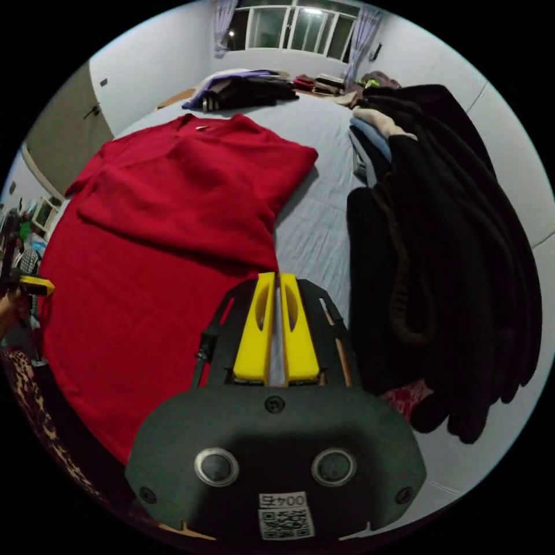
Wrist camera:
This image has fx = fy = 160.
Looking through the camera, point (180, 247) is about 17.3 cm away.
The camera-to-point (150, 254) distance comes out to 17.0 cm.
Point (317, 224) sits 21.2 cm from the camera.
